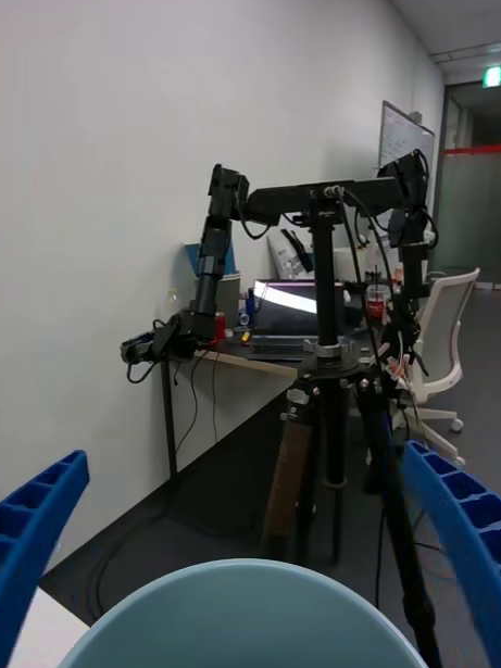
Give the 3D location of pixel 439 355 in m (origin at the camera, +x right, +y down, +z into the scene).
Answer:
(0.946, 0.109, 2.140)

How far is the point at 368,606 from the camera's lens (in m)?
0.204

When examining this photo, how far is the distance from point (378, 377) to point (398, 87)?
4.167m

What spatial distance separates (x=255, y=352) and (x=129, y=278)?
0.533 m

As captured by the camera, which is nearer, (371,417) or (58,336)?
(371,417)

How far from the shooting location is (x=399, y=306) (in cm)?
71.4

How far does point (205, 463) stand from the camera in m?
2.037

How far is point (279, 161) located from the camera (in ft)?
7.668

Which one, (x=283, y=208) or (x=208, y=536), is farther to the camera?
(x=208, y=536)

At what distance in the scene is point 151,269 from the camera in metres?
1.640

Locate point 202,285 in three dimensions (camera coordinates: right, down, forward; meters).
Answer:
(-0.069, -0.071, 0.618)

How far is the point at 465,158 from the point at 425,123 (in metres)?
1.499

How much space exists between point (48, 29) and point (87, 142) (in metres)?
0.302

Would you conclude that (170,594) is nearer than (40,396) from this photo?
Yes

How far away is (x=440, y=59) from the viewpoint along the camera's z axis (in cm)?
490.1

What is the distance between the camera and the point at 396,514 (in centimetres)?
71.0

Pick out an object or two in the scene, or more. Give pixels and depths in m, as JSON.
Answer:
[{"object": "black tripod", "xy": [318, 423], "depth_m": 0.698}]

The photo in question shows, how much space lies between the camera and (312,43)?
98.12 inches
